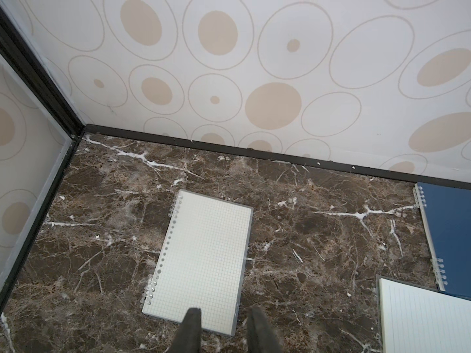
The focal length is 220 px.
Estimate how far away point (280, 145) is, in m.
0.506
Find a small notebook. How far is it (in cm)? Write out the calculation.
Pixel: (201, 262)
Opposite edges: (161, 251), (244, 272)
Size in pixels = √((244 - 161)² + (272 - 251)²) = 86 px
Real size ≈ 15.1 cm
Distance from the camera = focal length · real size / size in pixels = 220 · 15.1 / 86 = 38.6 cm
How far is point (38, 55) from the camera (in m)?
0.381
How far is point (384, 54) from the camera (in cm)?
31.8
